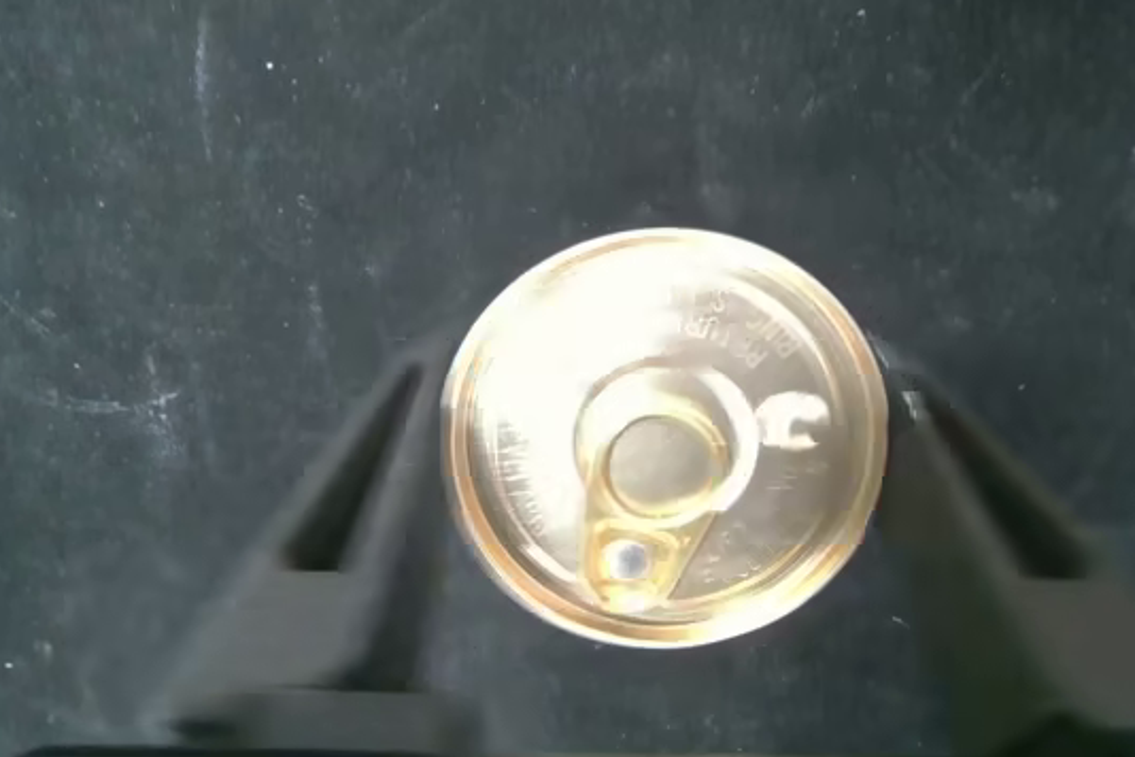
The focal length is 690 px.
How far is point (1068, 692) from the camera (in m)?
0.07
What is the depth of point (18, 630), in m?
0.15
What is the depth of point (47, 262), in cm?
13.1
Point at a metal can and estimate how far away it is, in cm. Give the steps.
Pixel: (668, 407)
Opposite edges: (666, 230), (666, 647)
Size in the image = 647 − 230 = 417 px
Real size ≈ 6.8 cm
Depth = focal length × real size / size in the image = 690 × 6.8 / 417 = 11.3 cm
